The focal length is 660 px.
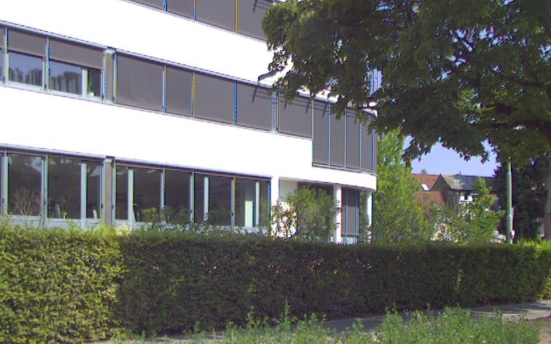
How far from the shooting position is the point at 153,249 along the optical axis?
10.5m

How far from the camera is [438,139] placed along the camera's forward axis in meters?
11.5

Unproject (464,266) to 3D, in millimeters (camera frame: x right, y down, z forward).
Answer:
(4804, 2361, 17224)

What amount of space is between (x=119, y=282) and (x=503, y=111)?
8.94 m

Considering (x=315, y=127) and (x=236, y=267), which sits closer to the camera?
(x=236, y=267)

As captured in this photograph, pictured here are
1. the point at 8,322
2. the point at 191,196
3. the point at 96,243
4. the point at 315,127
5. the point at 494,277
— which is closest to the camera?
the point at 8,322

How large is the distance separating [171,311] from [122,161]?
9570mm

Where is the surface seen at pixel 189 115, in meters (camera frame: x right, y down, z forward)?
(-2.82, -1.75, 21.47)

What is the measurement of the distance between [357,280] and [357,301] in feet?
1.42

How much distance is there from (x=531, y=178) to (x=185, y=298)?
5452cm

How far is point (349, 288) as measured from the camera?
14.1 m

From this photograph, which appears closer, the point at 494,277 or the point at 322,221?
the point at 494,277

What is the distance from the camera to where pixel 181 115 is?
21165mm

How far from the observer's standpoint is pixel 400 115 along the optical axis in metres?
13.1

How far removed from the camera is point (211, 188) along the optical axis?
82.2 feet

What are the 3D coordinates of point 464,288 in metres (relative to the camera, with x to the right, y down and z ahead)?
(4.89, 2.95, 17.50)

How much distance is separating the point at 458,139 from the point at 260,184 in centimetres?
1329

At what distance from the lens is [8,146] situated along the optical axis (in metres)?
16.9

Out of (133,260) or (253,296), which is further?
(253,296)

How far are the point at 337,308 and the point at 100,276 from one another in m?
5.91

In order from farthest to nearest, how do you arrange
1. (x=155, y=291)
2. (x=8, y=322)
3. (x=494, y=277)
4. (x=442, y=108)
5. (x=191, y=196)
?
(x=191, y=196), (x=494, y=277), (x=442, y=108), (x=155, y=291), (x=8, y=322)

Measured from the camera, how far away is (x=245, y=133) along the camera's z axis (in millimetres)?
23128

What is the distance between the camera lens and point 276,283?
12.6 meters
